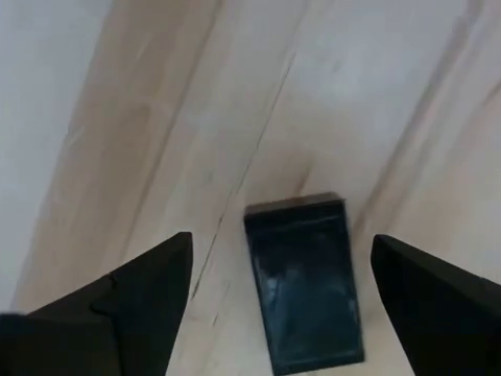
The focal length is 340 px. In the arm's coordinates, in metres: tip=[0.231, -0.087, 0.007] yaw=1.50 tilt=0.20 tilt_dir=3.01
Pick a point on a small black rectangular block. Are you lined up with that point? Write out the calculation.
Small black rectangular block: at (303, 281)
Going straight down, the gripper lands at: (282, 241)
Gap right in the image ≈ 0.007 m
Gap up in the image ≈ -0.015 m
Image right, in the arm's axes = (cos(yaw), sin(yaw)) = (cos(1.50), sin(1.50)) = (0.071, 0.997)
Image up, in the arm's axes = (-sin(yaw), cos(yaw)) = (-0.997, 0.071)
Move = gap right · image right + gap up · image up = 0.007 · (0.071, 0.997) + (-0.015) · (-0.997, 0.071) = (0.015, 0.006) m
Target = tip + move = (0.231, -0.087) + (0.015, 0.006) = (0.246, -0.081) m
Length of the move = √(0.015² + 0.006²) = 0.016 m
Lined up (within 0.02 m)? 0.016 < 0.02, so yes
